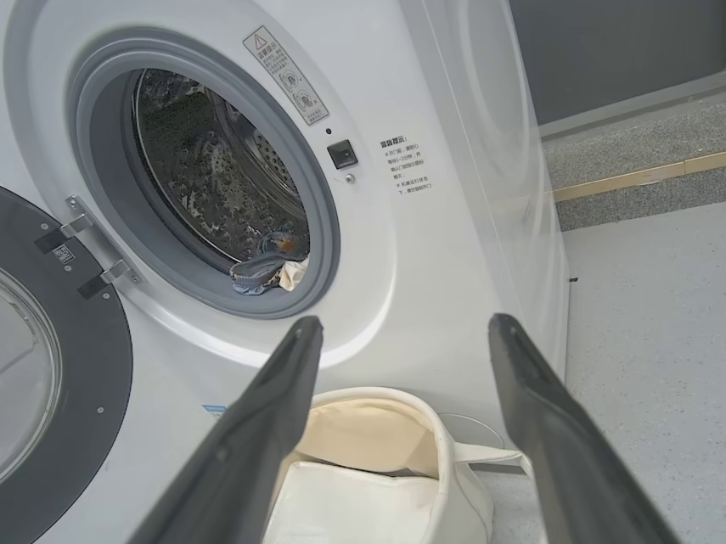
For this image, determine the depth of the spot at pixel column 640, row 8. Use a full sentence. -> The distance from the camera to the spot at pixel column 640, row 8 is 94.2 centimetres.
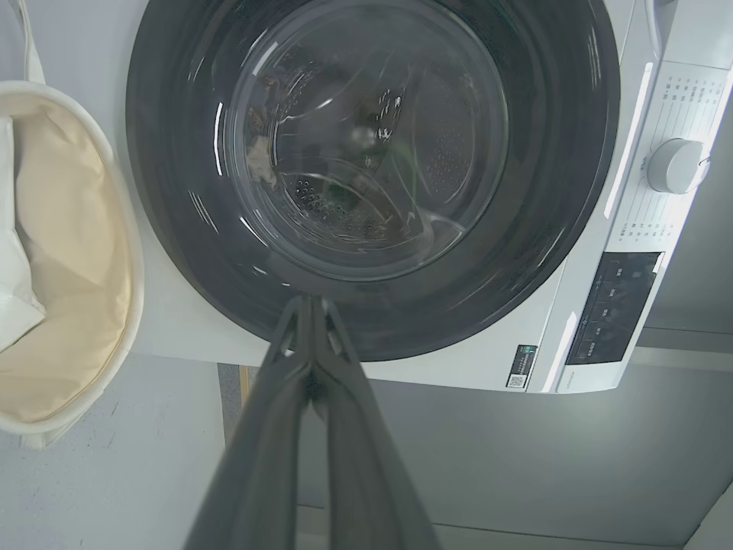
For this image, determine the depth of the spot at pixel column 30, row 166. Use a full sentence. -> The distance from the camera to the spot at pixel column 30, row 166 is 31.1 centimetres.
